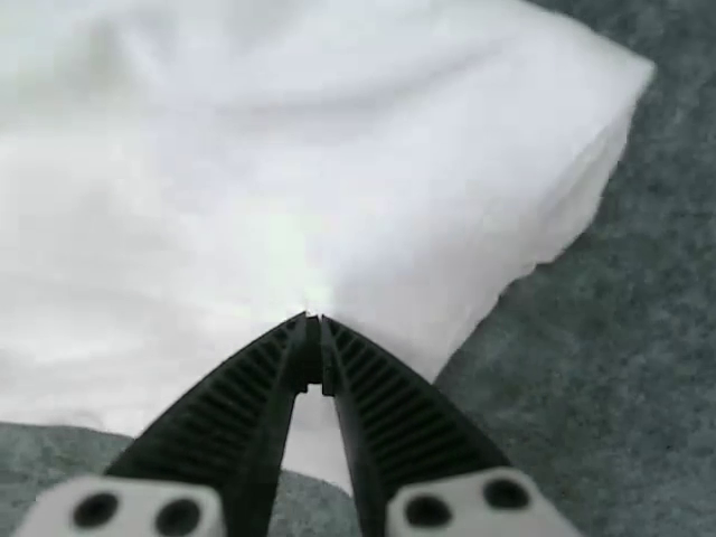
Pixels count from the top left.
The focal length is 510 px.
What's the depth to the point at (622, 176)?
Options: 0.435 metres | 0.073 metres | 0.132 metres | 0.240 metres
0.132 metres
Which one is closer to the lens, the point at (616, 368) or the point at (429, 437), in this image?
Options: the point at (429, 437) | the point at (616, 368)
the point at (429, 437)
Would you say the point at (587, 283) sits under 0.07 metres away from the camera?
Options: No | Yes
No
